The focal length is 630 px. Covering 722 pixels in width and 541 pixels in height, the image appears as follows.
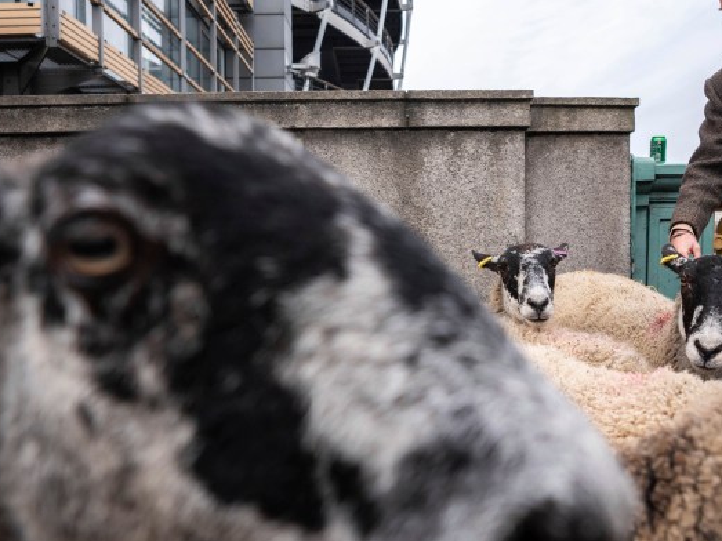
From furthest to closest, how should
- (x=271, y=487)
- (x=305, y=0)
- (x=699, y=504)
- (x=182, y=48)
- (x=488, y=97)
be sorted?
(x=305, y=0) → (x=182, y=48) → (x=488, y=97) → (x=699, y=504) → (x=271, y=487)

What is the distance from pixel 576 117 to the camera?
19.8 feet

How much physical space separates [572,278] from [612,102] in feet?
5.92

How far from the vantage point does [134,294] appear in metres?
0.95

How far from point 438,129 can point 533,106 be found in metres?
0.98

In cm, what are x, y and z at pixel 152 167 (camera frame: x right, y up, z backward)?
(-30, 15, -97)

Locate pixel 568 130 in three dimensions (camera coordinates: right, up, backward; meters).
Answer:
(2.06, 1.39, -6.05)

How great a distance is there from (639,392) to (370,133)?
4154mm

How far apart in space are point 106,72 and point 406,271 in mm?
12312

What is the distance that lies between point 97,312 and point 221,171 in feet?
0.90

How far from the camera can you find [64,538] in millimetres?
975

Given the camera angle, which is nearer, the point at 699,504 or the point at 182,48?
the point at 699,504

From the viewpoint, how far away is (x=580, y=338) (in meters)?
4.74

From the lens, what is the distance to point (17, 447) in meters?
1.02

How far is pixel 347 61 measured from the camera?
39336mm

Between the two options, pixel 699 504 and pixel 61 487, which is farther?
pixel 699 504

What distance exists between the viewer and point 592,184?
240 inches

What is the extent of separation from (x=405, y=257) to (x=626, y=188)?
5772mm

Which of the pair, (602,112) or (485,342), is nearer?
(485,342)

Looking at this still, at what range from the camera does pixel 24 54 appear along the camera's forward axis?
35.1 ft

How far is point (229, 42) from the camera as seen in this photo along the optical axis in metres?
22.8

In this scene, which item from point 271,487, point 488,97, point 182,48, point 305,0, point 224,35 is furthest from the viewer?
point 305,0

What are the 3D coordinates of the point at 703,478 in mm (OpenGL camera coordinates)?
(936, -568, -1617)
